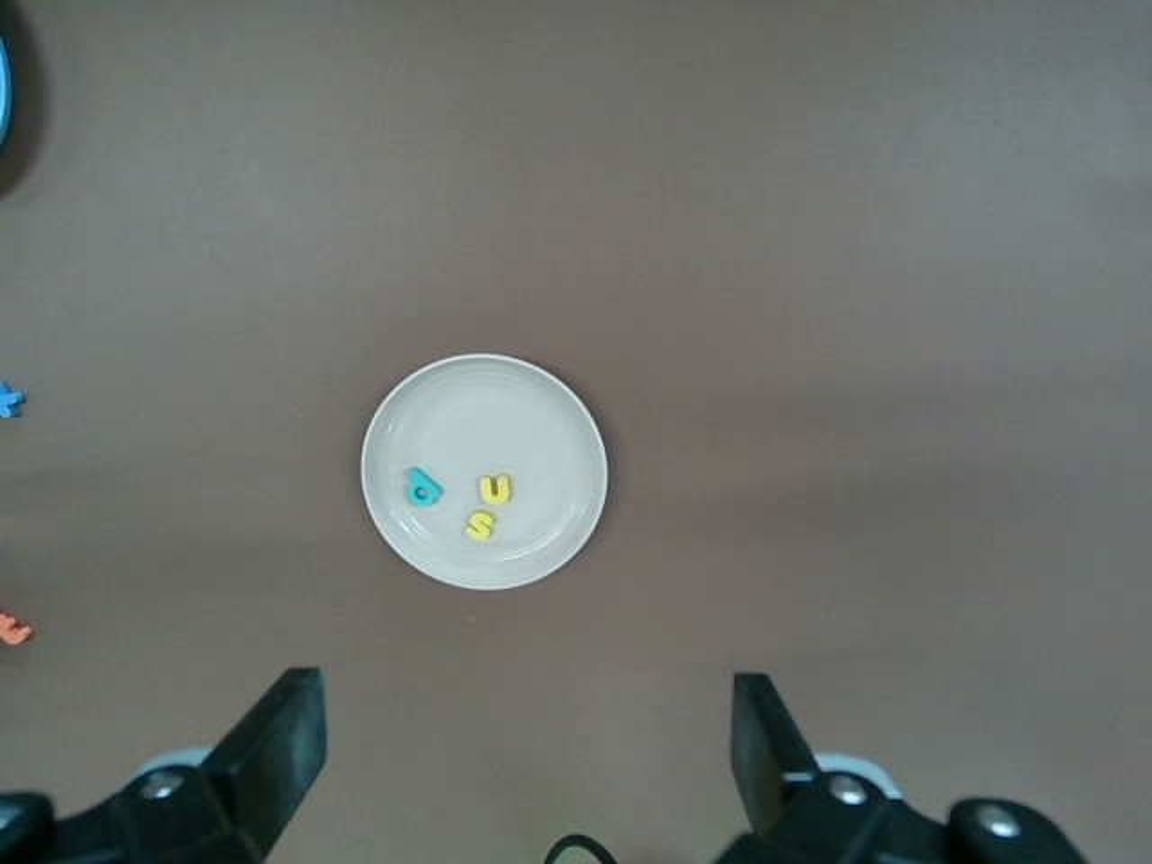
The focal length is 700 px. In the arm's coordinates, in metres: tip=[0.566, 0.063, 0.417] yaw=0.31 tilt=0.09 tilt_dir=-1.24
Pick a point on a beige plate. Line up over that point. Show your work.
Beige plate: at (540, 434)
Going straight down, the gripper lands at: (560, 407)
Offset right in the image ≈ -0.016 m
Offset up in the image ≈ -0.024 m
Image right, in the arm's axes = (cos(yaw), sin(yaw)) = (cos(0.31), sin(0.31)) = (0.952, 0.305)
Image up, in the arm's axes = (-sin(yaw), cos(yaw)) = (-0.305, 0.952)
Move = offset right × image right + offset up × image up = -0.016 × (0.952, 0.305) + (-0.024) × (-0.305, 0.952) = (-0.008, -0.028) m
Target = tip + move = (0.566, 0.063) + (-0.008, -0.028) = (0.558, 0.035) m
Length of the move = √((-0.008)² + (-0.028)²) = 0.029 m
Lined up already (within 0.02 m)? 0.029 ≥ 0.02, so no
